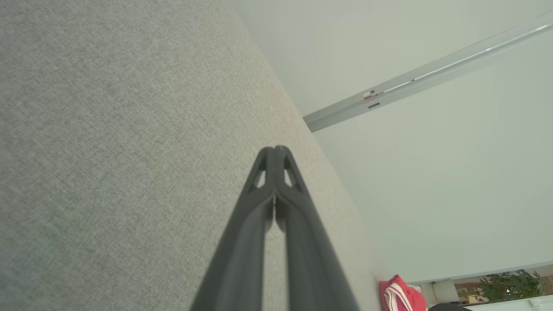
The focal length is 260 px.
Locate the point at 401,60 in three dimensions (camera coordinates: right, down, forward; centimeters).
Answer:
(33.6, -25.5, 68.2)

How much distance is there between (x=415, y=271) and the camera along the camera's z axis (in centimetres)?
118.8

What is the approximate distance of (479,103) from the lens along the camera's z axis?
70.3cm

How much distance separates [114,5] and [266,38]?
56.8 centimetres

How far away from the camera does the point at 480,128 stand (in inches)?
29.36

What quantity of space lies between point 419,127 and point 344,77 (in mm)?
278

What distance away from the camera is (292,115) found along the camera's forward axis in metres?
0.446

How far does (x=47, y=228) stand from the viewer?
0.427 feet

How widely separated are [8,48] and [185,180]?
0.136 meters

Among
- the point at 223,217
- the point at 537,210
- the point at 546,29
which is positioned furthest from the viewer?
the point at 537,210

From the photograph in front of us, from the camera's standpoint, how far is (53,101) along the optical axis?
0.142 m

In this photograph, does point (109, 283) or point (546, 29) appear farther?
point (546, 29)

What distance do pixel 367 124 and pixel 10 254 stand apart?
83.2 centimetres

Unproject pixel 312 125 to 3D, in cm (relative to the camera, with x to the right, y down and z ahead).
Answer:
(12.2, -10.2, 86.3)

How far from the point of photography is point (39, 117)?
0.135m

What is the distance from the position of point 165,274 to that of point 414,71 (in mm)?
744

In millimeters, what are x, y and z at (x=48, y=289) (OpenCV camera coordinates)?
(-118, 70, 127)

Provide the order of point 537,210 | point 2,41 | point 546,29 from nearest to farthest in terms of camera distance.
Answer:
1. point 2,41
2. point 546,29
3. point 537,210

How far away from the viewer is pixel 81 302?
138 mm

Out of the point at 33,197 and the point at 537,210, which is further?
the point at 537,210

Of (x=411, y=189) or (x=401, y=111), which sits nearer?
(x=401, y=111)

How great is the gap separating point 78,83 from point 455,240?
122.7cm

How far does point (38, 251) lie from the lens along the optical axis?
0.412 ft
